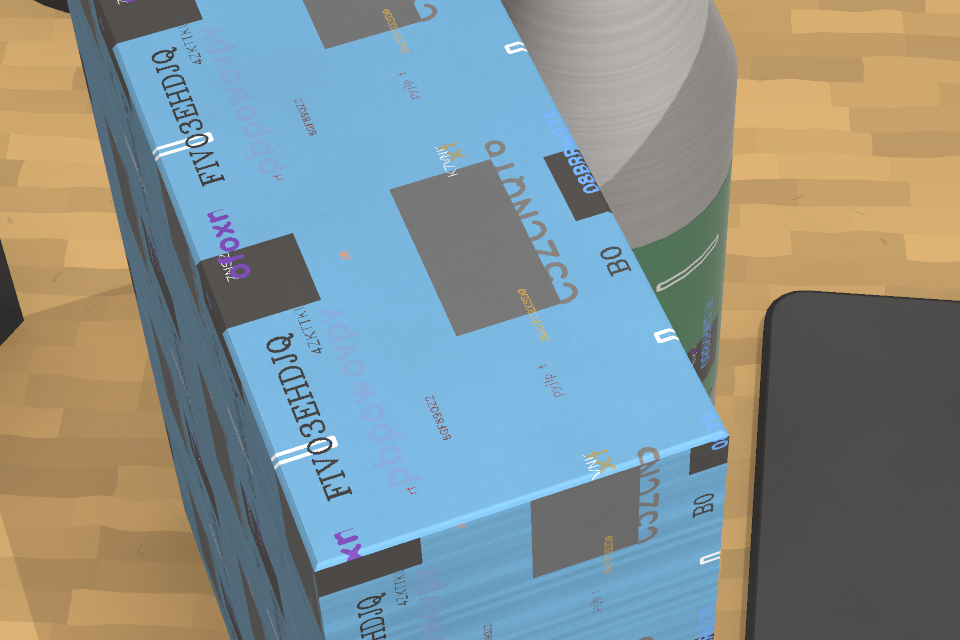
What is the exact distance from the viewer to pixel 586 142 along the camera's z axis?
1.609 feet

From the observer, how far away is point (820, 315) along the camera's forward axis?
63.5 cm

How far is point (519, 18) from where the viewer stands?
48.2 centimetres

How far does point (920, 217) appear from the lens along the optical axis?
66.4cm

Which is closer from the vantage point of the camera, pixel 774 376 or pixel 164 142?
pixel 164 142

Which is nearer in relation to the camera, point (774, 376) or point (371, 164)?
point (371, 164)

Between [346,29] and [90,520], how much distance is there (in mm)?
238

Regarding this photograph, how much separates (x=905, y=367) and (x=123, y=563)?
197 mm

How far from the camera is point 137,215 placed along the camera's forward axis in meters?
0.47

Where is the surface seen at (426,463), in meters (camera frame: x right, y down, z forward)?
(-0.008, 0.020, 0.358)

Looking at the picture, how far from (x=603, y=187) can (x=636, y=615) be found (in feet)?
0.42

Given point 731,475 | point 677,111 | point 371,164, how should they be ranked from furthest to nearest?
point 731,475 → point 677,111 → point 371,164

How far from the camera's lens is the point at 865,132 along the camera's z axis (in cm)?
68.3

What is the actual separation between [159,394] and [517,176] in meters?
0.20

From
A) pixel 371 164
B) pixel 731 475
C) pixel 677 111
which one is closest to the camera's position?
pixel 371 164

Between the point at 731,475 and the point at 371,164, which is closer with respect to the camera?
the point at 371,164

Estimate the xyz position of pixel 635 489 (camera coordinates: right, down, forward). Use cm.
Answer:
(2.2, 2.4, 36.2)

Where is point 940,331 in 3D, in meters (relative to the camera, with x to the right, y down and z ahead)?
(0.115, 0.003, 0.631)

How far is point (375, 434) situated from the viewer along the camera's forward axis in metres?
0.36

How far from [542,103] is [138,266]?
0.14 metres

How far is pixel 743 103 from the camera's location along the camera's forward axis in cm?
69.1

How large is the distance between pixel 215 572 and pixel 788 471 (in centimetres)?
14.0

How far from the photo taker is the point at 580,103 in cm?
48.6
